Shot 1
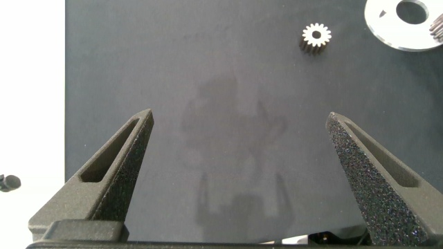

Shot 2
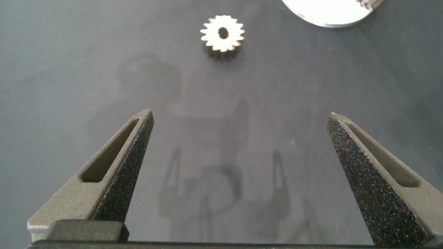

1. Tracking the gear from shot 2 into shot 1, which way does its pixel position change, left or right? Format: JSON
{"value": "right"}
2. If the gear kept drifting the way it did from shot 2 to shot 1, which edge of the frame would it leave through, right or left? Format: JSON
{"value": "right"}
